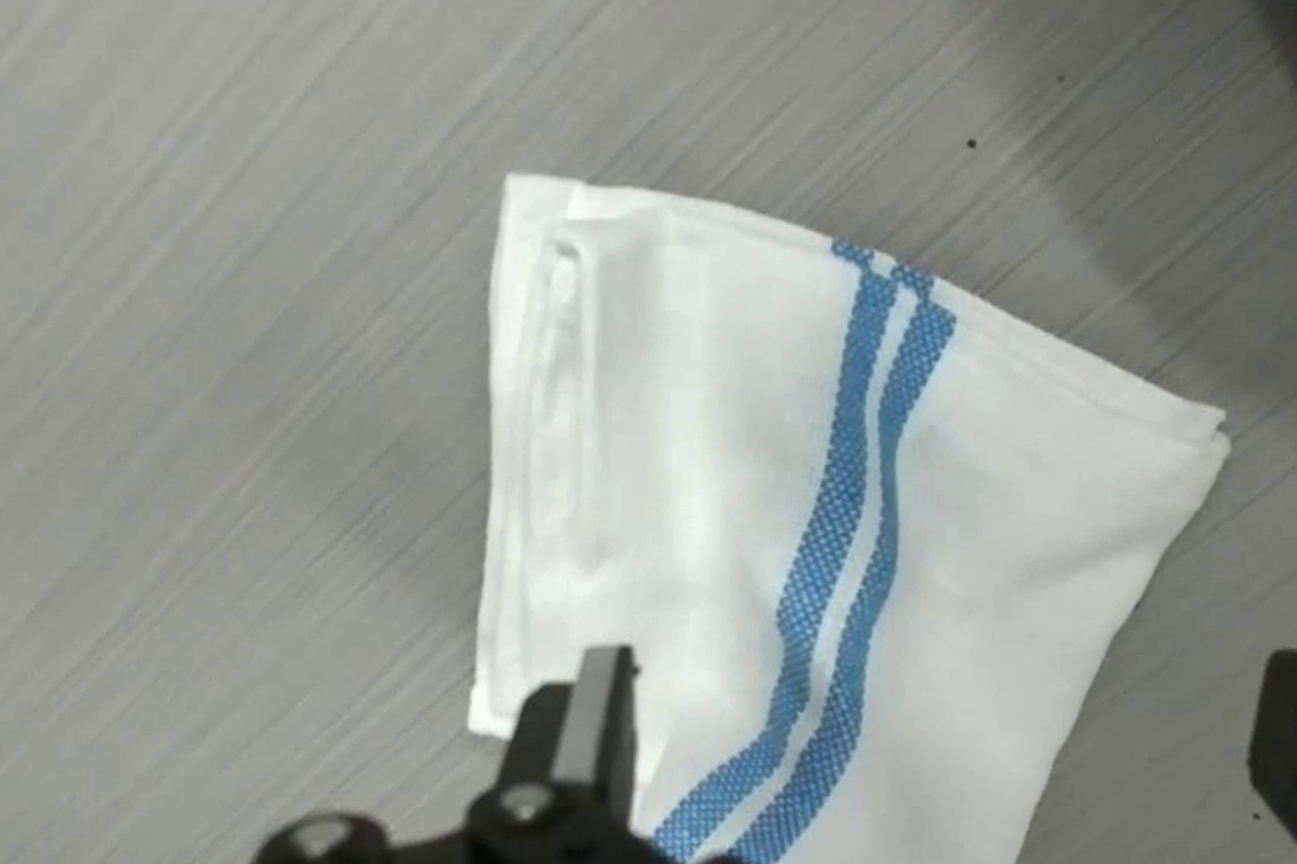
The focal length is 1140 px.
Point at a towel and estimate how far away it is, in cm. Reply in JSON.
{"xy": [742, 511], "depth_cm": 24.4}
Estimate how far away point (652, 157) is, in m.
0.239
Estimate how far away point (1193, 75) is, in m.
0.233
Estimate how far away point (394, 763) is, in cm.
30.7
